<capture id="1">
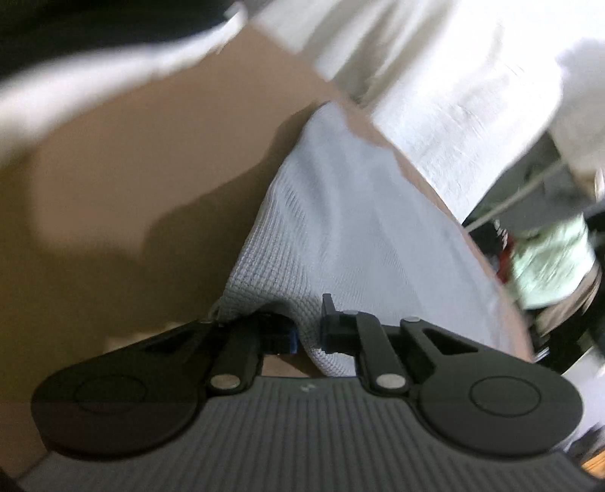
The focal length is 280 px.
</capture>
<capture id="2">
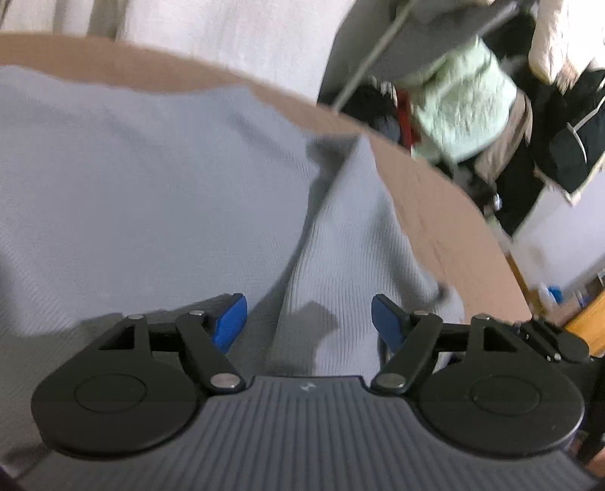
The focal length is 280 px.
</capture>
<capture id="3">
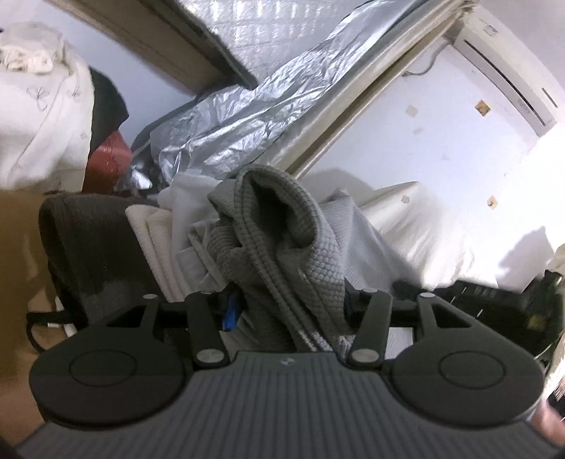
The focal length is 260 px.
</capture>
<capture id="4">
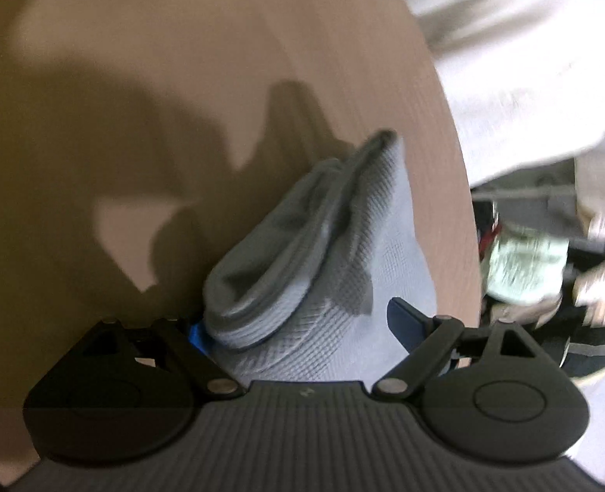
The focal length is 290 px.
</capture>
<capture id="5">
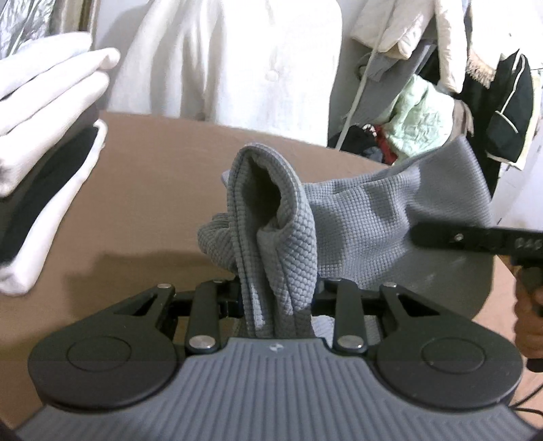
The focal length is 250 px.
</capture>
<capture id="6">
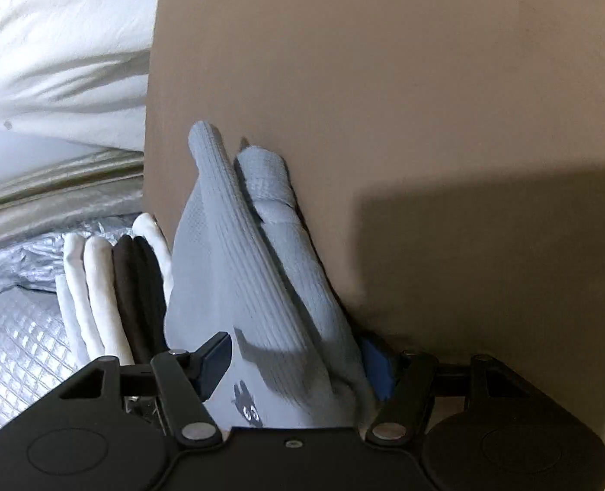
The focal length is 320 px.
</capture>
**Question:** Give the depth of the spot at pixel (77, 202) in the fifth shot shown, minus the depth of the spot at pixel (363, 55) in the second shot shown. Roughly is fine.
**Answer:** -16 inches

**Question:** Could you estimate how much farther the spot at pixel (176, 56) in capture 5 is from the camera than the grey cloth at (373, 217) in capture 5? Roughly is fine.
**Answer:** 20 inches

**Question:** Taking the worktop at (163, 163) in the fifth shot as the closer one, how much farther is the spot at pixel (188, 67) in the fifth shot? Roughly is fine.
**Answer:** 10 inches

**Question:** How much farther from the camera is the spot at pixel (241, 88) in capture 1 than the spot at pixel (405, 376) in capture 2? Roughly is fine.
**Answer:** 8 inches

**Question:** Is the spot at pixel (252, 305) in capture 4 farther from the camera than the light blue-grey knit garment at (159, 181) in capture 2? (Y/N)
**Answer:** N

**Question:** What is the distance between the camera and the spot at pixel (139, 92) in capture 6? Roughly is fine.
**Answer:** 29 inches

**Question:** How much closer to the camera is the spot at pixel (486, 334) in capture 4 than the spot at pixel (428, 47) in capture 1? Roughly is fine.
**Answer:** 18 inches

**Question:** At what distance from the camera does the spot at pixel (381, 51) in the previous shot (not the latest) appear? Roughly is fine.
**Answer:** 31 inches

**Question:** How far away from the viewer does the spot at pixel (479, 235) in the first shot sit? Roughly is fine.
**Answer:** 39 inches

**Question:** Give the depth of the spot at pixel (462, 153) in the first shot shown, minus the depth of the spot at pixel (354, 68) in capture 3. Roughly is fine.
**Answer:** -8 inches

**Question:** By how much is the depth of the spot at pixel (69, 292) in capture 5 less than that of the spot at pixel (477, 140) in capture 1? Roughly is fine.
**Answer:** 19 inches

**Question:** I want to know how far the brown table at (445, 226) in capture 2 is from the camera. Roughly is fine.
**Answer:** 16 inches

